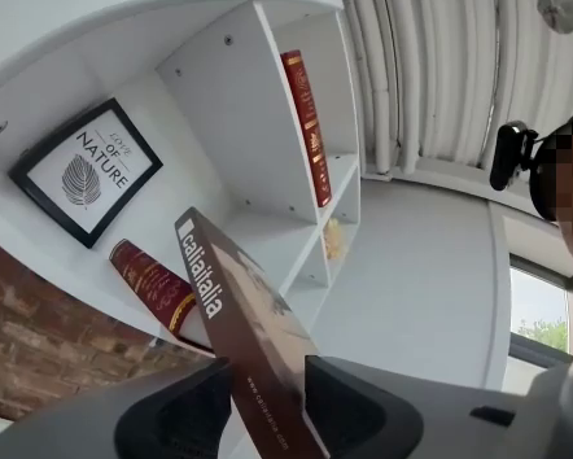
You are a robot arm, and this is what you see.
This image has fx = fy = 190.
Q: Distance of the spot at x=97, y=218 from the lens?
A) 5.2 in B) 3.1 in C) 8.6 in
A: C)
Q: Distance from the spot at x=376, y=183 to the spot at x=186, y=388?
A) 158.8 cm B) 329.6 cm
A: A)
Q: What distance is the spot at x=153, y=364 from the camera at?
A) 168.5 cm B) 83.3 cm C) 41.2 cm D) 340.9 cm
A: C)
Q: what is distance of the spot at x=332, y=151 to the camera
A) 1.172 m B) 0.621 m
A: B)
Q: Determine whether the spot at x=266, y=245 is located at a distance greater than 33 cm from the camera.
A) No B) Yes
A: B)
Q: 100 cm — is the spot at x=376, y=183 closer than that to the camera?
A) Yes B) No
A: B)
